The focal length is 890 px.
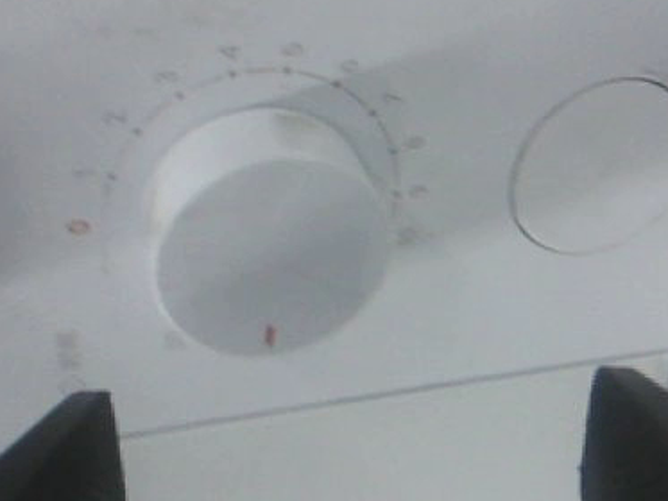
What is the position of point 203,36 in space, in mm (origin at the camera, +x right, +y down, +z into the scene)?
(-19, -32, 131)

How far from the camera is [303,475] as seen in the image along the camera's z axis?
18.6cm

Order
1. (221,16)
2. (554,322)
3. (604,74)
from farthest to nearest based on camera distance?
(554,322) → (604,74) → (221,16)

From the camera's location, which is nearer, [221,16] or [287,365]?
[221,16]

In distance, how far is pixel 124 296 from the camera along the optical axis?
0.495ft

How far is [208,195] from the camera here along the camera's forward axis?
0.417ft

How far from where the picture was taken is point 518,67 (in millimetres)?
146

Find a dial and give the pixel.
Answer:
(271,254)

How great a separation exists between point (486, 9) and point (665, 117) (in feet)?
0.137

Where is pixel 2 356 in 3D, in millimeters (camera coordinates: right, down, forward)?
(-56, 18, 152)

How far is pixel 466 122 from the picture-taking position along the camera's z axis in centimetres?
14.9

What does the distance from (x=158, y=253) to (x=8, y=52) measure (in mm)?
35

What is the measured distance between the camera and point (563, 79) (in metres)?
0.149

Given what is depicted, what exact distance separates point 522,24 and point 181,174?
5.9 centimetres

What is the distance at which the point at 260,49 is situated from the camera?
13.4cm

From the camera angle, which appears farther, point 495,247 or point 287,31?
point 495,247

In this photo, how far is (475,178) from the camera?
0.155 meters
